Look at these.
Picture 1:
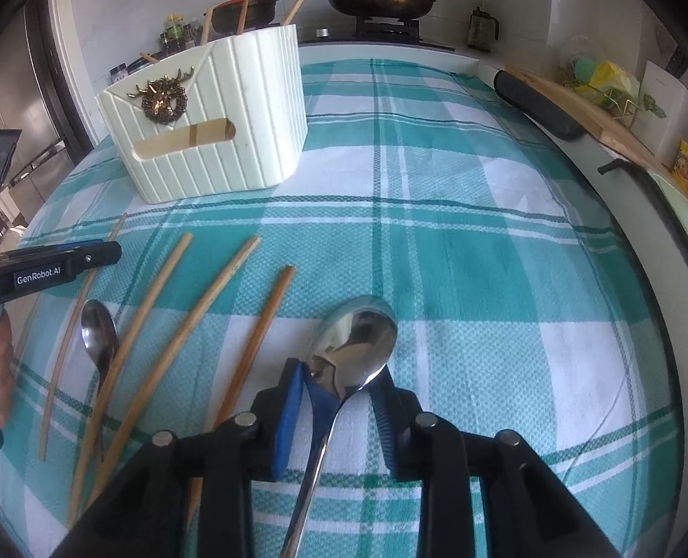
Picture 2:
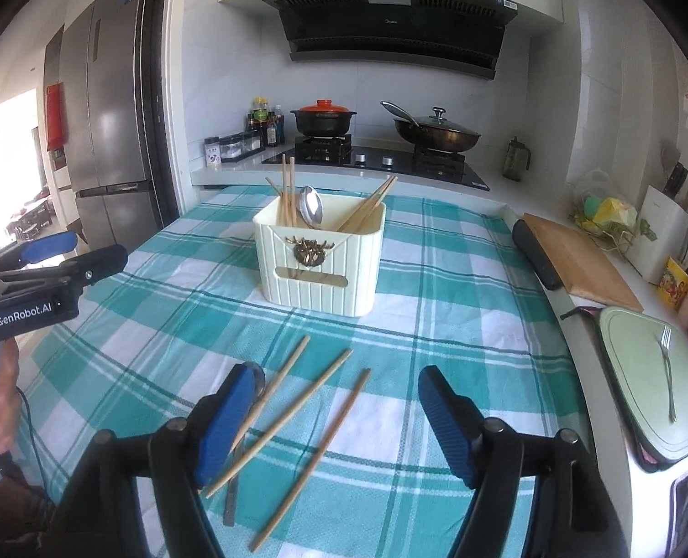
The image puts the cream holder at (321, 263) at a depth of 33.2 cm.
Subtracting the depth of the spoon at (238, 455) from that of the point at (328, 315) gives 16.7 cm.
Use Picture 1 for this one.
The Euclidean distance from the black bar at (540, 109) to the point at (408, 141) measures 24.0 cm.
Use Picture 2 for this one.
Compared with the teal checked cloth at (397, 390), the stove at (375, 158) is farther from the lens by 64.8 cm.
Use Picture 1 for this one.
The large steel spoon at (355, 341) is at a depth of 11.6 cm.
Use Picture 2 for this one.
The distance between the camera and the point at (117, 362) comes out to 27.3 cm.
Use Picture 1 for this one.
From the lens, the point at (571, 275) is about 15.2 cm away.
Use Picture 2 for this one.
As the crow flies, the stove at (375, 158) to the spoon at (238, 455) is 95.7 cm.
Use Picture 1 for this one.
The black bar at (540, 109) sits 26.6 cm from the camera.
